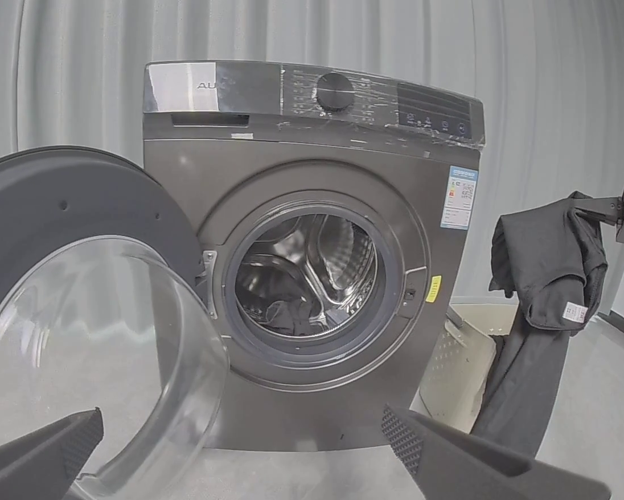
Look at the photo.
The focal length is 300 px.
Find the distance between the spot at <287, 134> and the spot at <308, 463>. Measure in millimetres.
around 746 mm
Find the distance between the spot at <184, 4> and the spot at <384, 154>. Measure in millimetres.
around 832 mm
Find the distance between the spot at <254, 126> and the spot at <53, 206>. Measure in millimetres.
around 317 mm
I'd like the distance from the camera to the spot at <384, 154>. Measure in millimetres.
around 484 mm
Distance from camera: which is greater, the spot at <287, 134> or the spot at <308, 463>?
the spot at <308, 463>
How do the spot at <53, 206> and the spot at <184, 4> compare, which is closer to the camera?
the spot at <53, 206>
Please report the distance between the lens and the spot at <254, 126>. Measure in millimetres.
around 427 mm
